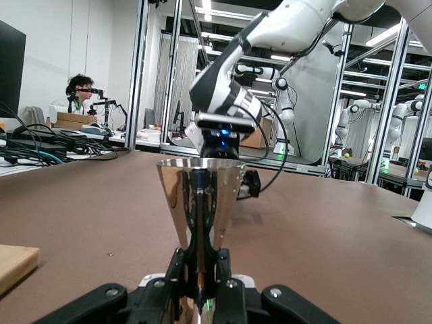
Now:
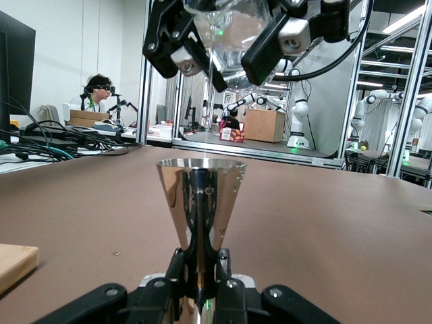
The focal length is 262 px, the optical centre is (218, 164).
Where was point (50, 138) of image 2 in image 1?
[39, 142]
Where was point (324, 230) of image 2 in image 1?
[302, 234]
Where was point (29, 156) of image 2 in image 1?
[18, 160]
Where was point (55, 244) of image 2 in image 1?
[52, 246]
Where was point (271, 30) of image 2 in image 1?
moved
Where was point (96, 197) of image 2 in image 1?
[88, 201]
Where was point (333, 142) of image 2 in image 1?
[317, 150]
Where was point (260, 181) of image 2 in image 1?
hidden
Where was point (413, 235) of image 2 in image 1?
[382, 239]
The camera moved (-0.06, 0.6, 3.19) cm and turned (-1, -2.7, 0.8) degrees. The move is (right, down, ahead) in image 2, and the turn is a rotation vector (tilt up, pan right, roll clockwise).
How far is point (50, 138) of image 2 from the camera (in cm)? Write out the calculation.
Same point in image 1: (39, 142)
Lens distortion: small
With the camera's turn undone = (39, 142) rotated by (1, 2.7, -0.8) degrees = (56, 140)
Shift in x = 56 - 50 = 6 px, too small to triangulate
Depth ≈ 91.3 cm
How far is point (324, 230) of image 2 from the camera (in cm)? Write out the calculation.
Same point in image 1: (302, 234)
Lens distortion: small
With the camera's turn undone = (302, 234) rotated by (1, 2.7, -0.8) degrees = (316, 229)
Shift in x = 316 - 324 = -8 px, too small to triangulate
Depth ≈ 42.9 cm
